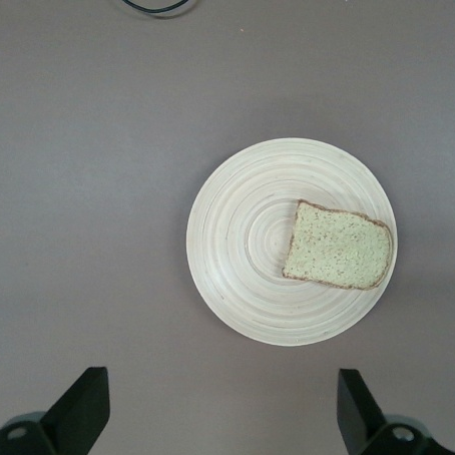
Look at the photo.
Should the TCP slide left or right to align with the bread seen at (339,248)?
right
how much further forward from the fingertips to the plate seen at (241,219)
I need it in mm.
422
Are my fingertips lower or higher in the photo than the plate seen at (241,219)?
lower
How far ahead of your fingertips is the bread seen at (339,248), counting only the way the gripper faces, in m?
0.390
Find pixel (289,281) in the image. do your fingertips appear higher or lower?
lower
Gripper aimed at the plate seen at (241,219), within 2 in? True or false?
false
